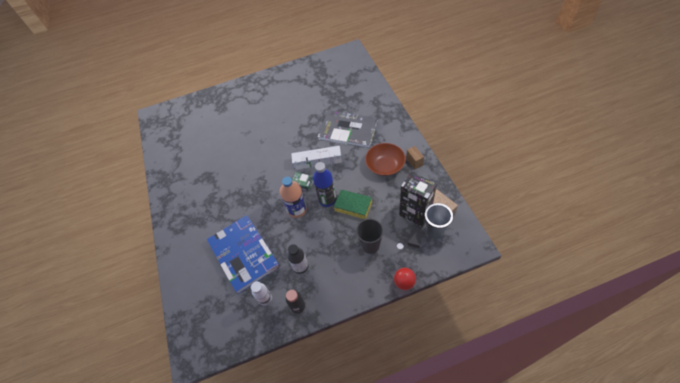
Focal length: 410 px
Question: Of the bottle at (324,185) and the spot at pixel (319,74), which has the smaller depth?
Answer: the bottle at (324,185)

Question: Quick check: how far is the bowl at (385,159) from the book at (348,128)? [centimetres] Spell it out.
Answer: nineteen centimetres

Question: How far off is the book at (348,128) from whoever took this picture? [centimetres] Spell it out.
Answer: one hundred fifty-five centimetres

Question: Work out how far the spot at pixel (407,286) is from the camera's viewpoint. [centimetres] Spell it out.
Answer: one hundred seventeen centimetres

